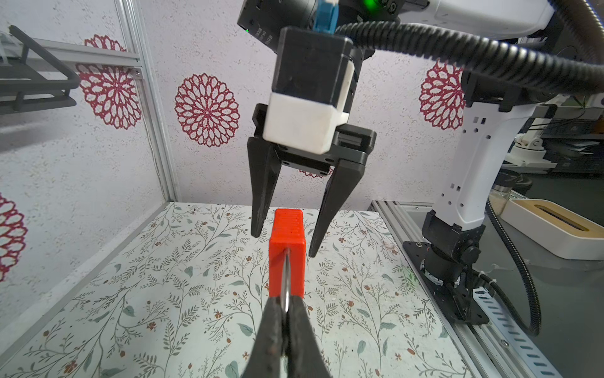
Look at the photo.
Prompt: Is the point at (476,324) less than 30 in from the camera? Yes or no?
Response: yes

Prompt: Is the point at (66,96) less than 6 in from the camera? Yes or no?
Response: no

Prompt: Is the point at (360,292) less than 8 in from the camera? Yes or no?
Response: no

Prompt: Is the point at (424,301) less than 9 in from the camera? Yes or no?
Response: no

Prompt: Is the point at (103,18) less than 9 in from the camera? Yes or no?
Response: no

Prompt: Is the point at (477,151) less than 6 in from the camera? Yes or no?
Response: no

